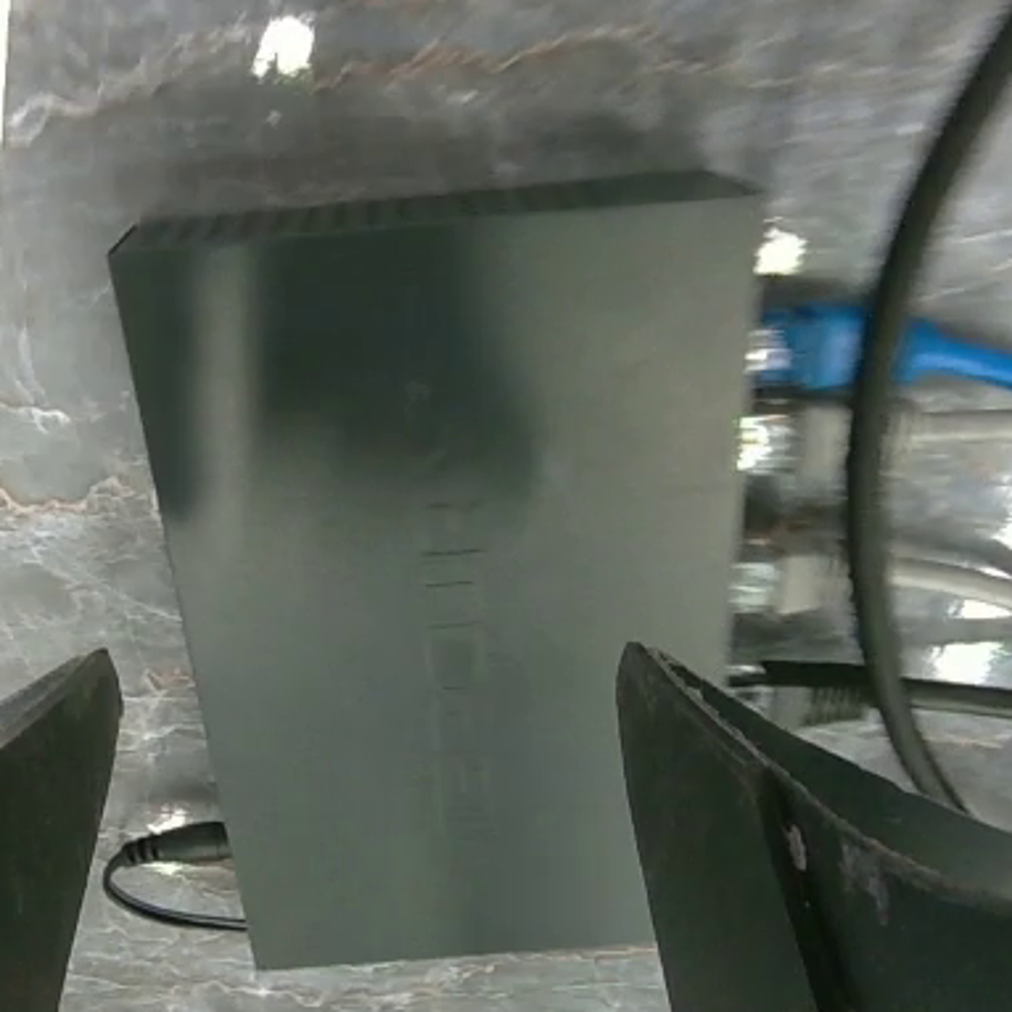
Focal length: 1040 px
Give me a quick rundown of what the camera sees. A flat, dark grey-green box, apparently a piece of network gear, lies on a glossy marbled surface. Several cables run to its right side, including a blue one, and a thin black lead with a plug is by its lower left. Two dark gripper fingers come in from the bottom corners, and a thick black cable curves down the right.
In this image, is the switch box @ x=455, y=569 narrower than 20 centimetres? Yes
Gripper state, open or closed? Open, fingers wide apart
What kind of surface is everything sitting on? It's a shiny grey surface with a marble-like veined pattern.
